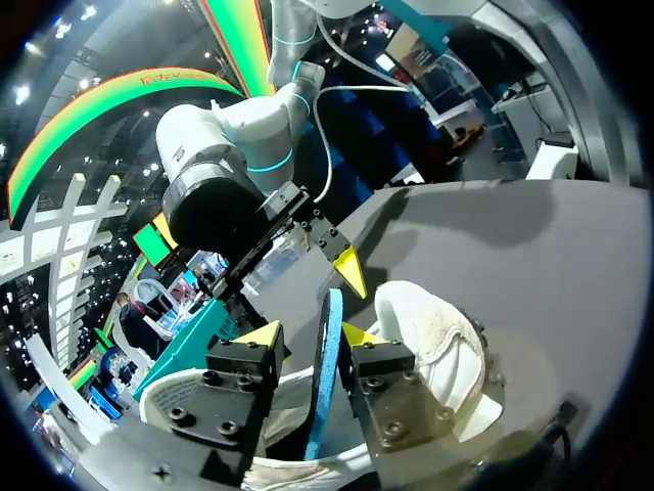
The segment joining the surface at (491,153) and the surface at (496,266) has a length of 269 centimetres.
In camera coordinates, the surface at (445,162) has a depth of 255 centimetres.
In this image, the depth of the surface at (491,153) is roughly 178 centimetres.
The surface at (175,127) appears at a camera distance of 21 centimetres.
Relative to the camera, the surface at (496,266) sits at a depth of 17 centimetres.
The distance between the lens and the surface at (189,137) is 20 centimetres.
The surface at (492,296) sits 15 centimetres from the camera.
